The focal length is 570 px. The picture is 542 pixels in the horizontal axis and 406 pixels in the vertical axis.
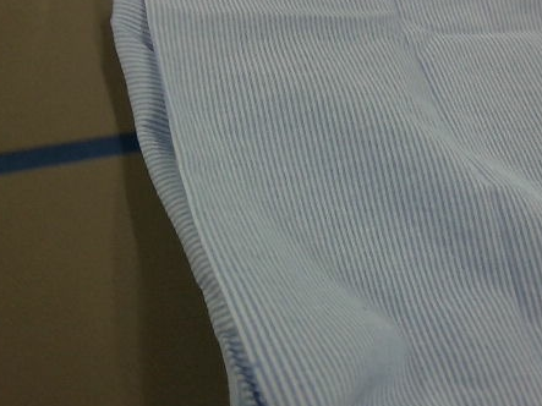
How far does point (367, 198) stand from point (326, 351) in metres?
0.074

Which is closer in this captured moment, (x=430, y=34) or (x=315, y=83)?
(x=315, y=83)

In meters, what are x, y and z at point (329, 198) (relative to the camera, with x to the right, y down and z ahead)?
(0.023, -0.002, 0.227)

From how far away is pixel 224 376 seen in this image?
20.7 centimetres

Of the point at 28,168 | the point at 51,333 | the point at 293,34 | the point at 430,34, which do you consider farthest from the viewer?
the point at 430,34

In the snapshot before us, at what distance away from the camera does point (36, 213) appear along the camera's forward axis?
22.2 centimetres

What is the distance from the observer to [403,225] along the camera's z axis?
22.5cm

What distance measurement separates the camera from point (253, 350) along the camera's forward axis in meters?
0.168

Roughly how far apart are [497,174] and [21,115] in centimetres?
20.2

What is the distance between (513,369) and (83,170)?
0.181m

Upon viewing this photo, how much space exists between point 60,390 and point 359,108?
0.157 m

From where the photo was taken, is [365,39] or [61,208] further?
[365,39]

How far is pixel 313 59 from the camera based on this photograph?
25.1cm

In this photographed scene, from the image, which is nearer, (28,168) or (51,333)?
(51,333)

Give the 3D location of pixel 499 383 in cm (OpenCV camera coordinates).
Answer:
(8.1, 6.4, 20.4)

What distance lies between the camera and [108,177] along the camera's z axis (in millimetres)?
232

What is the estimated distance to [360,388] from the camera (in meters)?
0.179

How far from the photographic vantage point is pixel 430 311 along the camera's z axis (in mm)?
211

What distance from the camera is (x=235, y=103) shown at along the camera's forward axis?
24.0 centimetres

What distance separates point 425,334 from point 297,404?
7.0 cm

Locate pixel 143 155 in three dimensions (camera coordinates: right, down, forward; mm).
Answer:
(-53, -20, 236)

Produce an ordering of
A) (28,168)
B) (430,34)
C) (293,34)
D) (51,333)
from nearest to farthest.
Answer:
(51,333) < (28,168) < (293,34) < (430,34)
